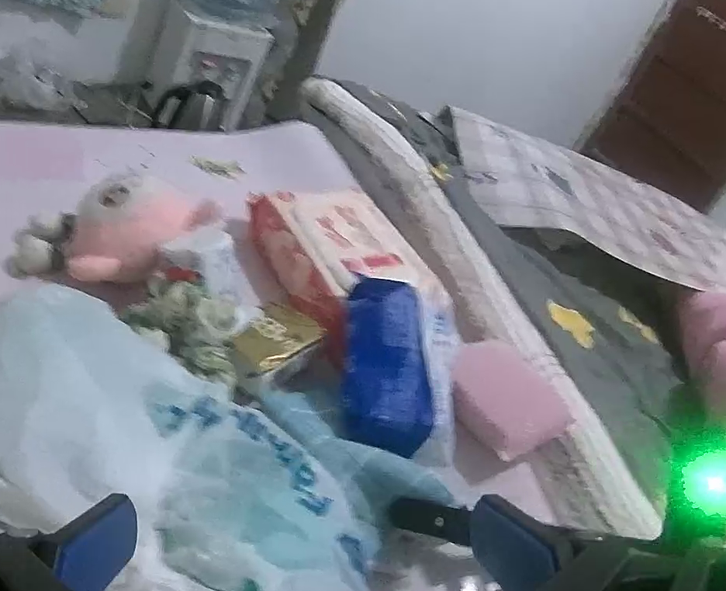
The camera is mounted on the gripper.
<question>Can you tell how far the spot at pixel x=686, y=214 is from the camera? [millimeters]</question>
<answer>1017</answer>
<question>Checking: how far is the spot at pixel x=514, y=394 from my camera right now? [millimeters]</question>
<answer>431</answer>
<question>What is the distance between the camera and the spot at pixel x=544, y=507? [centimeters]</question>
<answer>41.2</answer>
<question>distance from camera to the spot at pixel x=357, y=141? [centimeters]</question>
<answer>69.0</answer>
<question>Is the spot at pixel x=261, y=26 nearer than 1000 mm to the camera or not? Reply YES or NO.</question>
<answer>NO.</answer>
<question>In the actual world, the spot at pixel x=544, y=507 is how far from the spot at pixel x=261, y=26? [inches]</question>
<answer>60.9</answer>
